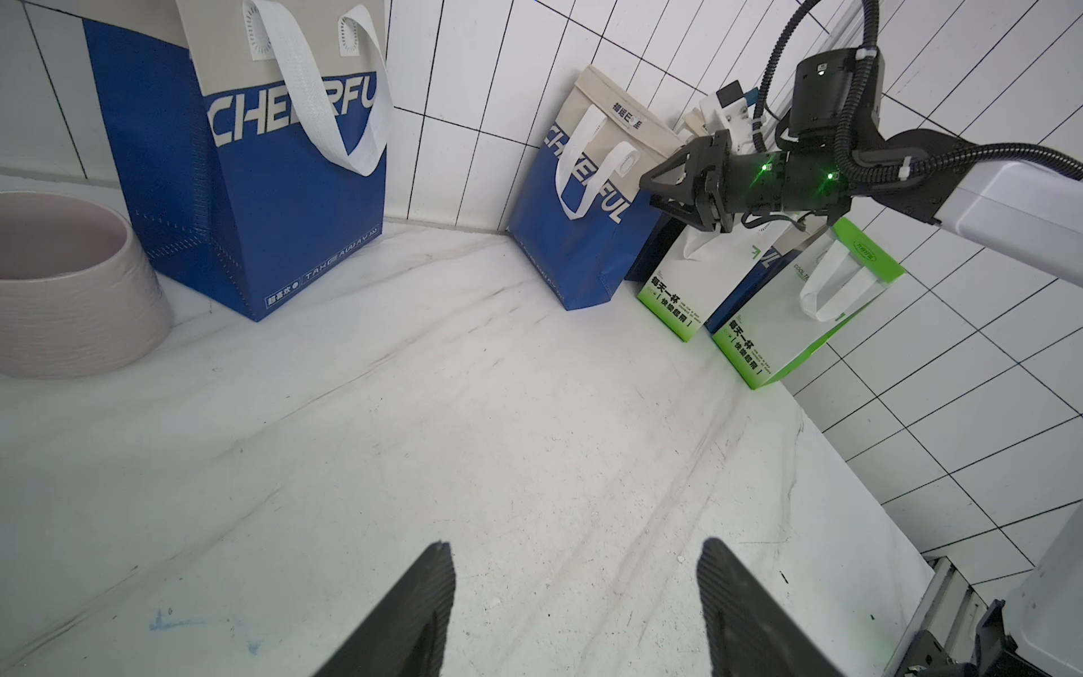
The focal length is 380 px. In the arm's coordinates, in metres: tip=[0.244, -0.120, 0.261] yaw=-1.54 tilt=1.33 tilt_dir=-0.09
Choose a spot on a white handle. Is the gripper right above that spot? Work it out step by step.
White handle: pixel (295, 57)
Spot straight below the gripper: below the picture
Offset right in the picture ~ -0.199 m
Offset up in the picture ~ 0.299 m
Picture right, in the arm's axes = (cos(yaw), sin(yaw)) = (cos(-1.54), sin(-1.54)) = (0.031, -1.000)
Picture up, in the arm's axes = (-sin(yaw), cos(yaw)) = (1.000, 0.031)
Move = offset right * picture right + offset up * picture up = -0.199 * (0.031, -1.000) + 0.299 * (1.000, 0.031) = (0.293, 0.208) m
Target = tip + move = (0.244, -0.120) + (0.293, 0.208) = (0.537, 0.088) m
Length of the move = sqrt(0.293**2 + 0.208**2) = 0.359 m
Lined up (within 0.02 m)? 0.359 >= 0.02, so no
